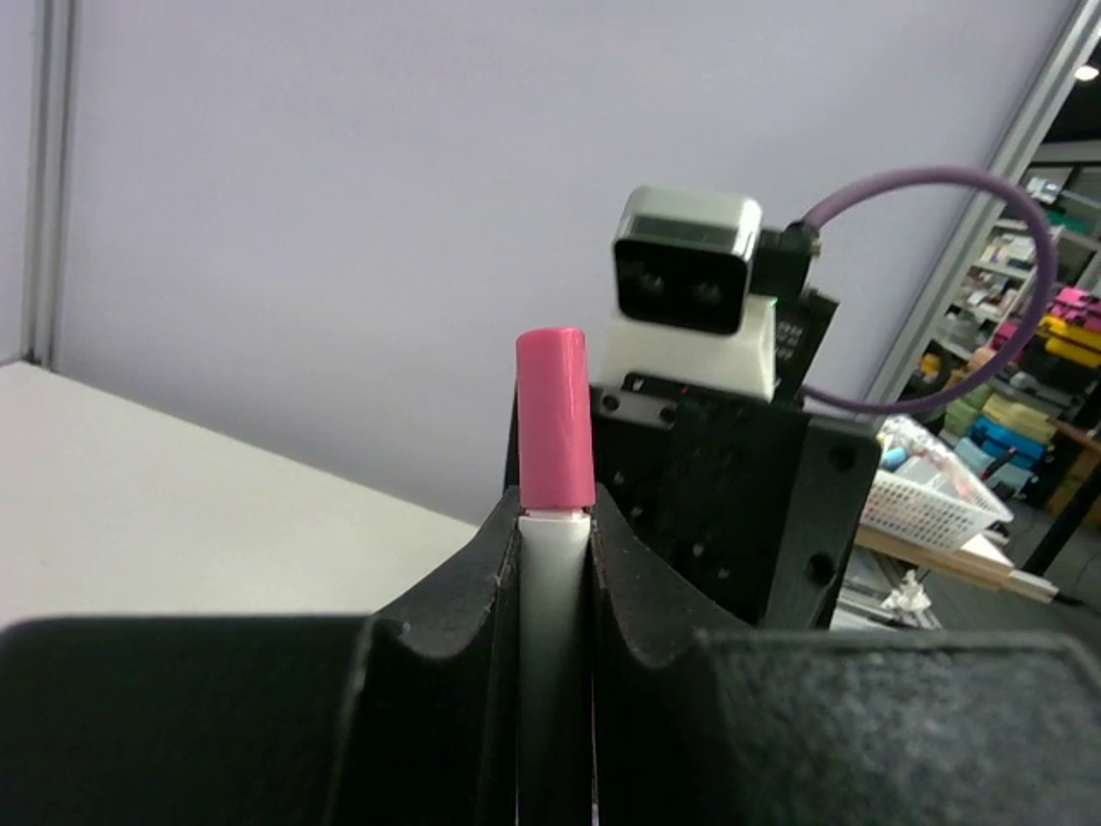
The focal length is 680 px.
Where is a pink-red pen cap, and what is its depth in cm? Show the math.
Pixel: (553, 370)
Opposite edges: (549, 329), (558, 507)
Span in pixels = √((558 - 549)² + (507 - 329)²) = 178 px
Real span ≈ 3.0 cm
Depth = focal length · real span / span in pixels = 680 · 3.0 / 178 = 11.5 cm
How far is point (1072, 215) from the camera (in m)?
4.78
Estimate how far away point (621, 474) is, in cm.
23.0
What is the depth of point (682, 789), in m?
0.04
